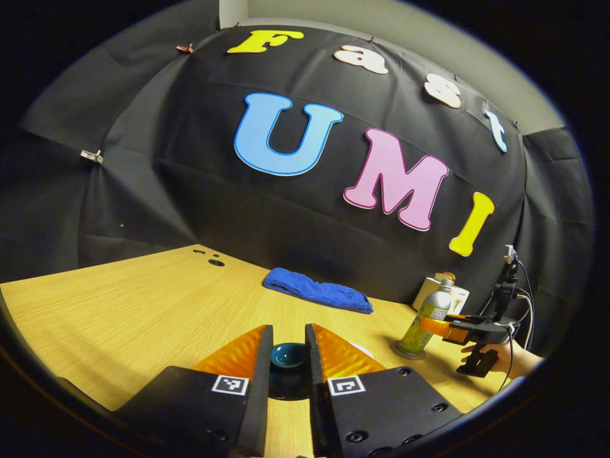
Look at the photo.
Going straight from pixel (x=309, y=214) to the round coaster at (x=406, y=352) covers 0.55m.
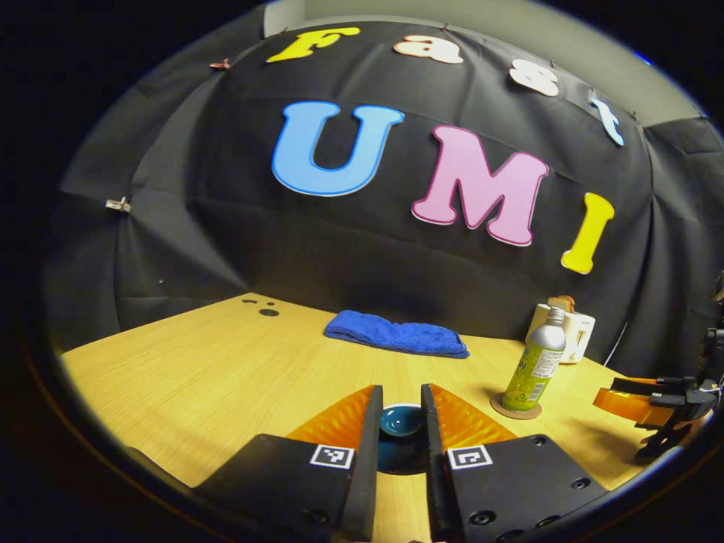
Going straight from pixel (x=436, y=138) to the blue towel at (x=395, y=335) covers 0.63m.
